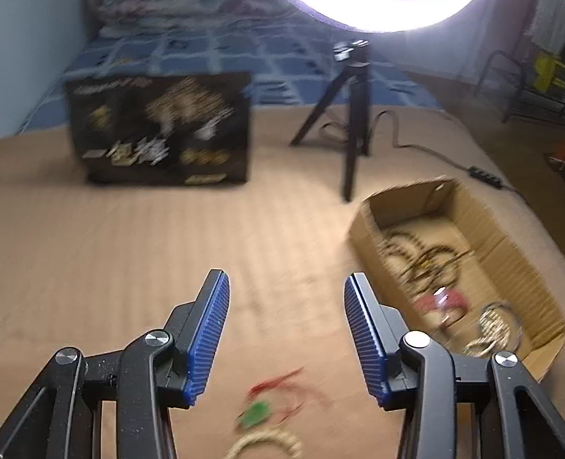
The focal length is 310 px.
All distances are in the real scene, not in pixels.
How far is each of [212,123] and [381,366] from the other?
325 millimetres

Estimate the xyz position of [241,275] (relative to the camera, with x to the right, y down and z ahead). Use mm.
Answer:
(-42, 47, 314)

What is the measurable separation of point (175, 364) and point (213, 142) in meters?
0.311

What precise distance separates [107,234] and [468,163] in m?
0.595

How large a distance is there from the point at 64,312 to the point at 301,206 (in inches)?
11.82

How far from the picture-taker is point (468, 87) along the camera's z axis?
1.720 meters

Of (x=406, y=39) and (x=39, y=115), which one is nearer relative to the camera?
(x=39, y=115)

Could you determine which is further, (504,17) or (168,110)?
(504,17)

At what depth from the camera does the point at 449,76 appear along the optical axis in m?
1.749

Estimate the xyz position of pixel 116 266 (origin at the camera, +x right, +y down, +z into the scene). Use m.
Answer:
(-0.175, 0.042, 0.297)

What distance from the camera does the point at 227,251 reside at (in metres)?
0.331

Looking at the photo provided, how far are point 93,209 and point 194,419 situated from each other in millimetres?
270

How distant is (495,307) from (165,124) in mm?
447

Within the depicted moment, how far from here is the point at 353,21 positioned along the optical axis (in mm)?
275

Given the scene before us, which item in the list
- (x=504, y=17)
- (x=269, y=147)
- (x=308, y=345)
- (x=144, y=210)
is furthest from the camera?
(x=504, y=17)

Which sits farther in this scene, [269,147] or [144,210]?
[269,147]

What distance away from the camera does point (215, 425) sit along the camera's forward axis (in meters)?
0.218

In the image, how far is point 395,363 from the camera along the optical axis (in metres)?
0.074

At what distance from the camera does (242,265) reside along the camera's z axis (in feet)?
1.056

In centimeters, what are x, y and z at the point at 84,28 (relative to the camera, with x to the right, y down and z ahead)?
(-65.6, -63.3, 70.8)

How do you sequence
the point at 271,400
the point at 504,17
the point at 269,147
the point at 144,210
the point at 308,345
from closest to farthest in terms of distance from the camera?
1. the point at 271,400
2. the point at 308,345
3. the point at 144,210
4. the point at 269,147
5. the point at 504,17

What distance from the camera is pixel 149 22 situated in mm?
780

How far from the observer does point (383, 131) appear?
1.730 ft
